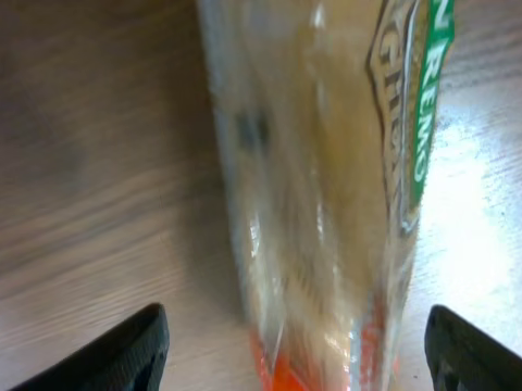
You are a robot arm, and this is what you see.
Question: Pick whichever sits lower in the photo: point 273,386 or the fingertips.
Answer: In the photo, point 273,386 appears lower than the fingertips.

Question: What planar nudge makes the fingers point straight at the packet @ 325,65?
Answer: The move is 9 mm right and 63 mm up.

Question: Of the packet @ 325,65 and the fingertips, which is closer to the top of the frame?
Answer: The packet @ 325,65 is closer to the top edge than the fingertips.

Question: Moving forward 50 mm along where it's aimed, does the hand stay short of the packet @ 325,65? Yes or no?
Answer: no

